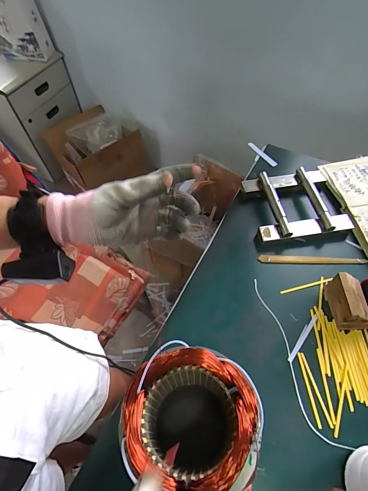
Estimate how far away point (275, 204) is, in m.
0.612
